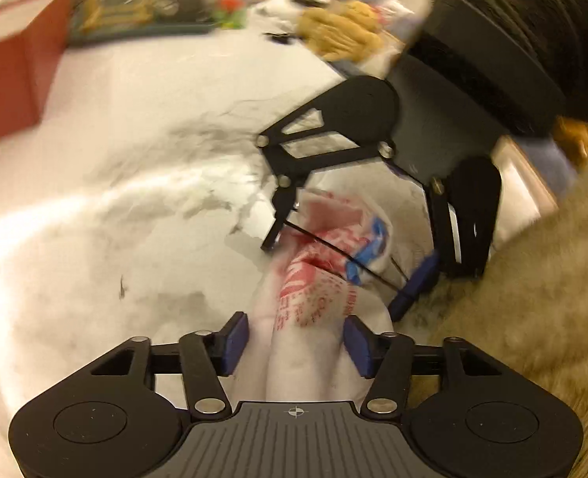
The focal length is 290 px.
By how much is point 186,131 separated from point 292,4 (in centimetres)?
176.2

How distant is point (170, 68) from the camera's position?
29.2cm

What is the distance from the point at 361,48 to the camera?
1298 millimetres

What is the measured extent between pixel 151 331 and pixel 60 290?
0.066 m

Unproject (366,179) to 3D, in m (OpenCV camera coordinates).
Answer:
(0.074, -0.061, 0.291)

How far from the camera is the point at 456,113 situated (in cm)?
15.1

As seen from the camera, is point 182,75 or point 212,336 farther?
point 182,75

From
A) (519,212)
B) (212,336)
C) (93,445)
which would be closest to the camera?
(93,445)

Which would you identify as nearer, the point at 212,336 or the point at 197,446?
the point at 197,446

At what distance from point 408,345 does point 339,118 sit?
0.428 feet

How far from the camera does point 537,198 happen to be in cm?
85.5

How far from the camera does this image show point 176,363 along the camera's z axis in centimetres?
8.6

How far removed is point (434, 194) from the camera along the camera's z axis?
169 mm

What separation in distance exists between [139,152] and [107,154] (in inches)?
1.11

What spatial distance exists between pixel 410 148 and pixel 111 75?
0.328 m

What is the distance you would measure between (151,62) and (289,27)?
157.6cm

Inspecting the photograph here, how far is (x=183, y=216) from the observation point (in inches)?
7.67

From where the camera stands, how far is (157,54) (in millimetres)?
305

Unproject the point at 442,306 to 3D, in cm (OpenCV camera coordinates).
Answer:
(13.4, 6.0, 23.5)

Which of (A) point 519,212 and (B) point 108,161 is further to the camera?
(A) point 519,212

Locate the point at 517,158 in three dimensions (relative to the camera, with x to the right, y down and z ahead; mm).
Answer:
(939, -348, 934)

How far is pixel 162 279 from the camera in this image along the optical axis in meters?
0.166

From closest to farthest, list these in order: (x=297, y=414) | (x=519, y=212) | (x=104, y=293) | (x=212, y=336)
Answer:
(x=297, y=414) → (x=212, y=336) → (x=104, y=293) → (x=519, y=212)
